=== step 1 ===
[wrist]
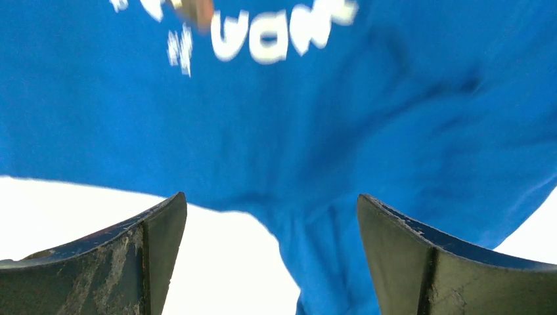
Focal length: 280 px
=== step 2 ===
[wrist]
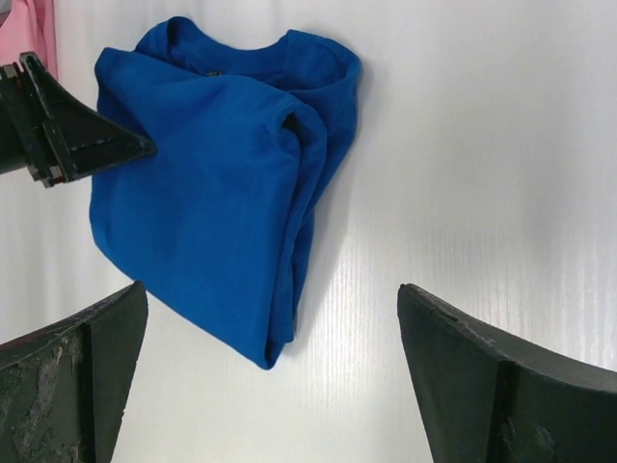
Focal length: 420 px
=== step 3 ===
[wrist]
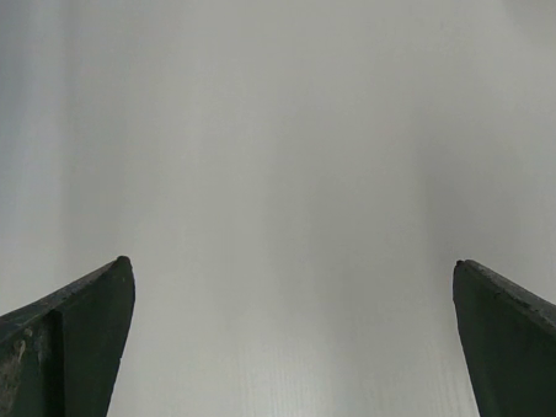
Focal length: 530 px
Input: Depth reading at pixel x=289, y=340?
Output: 13.2 inches
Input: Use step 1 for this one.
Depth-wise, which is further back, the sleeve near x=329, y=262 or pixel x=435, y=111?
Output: the sleeve near x=329, y=262
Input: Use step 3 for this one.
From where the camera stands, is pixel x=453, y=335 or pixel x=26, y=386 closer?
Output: pixel x=26, y=386
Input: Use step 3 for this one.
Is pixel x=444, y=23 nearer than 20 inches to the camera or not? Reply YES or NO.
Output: YES
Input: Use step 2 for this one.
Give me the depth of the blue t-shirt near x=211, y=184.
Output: 12.7 inches
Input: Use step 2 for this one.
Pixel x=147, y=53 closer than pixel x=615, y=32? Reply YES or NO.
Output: NO
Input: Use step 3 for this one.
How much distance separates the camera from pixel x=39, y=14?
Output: 21.1 inches
